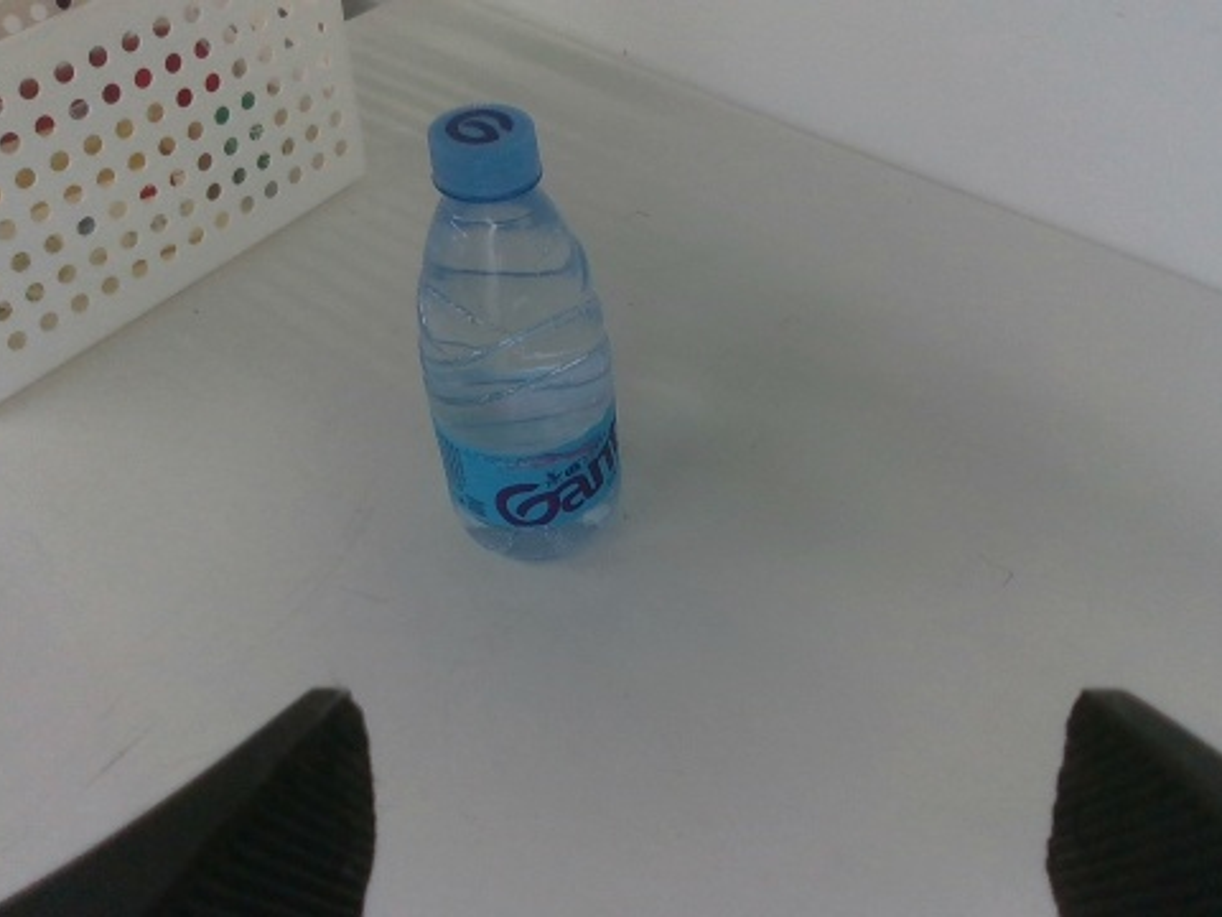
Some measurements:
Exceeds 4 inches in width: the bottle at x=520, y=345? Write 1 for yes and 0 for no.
0
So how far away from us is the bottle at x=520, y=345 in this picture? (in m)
0.355
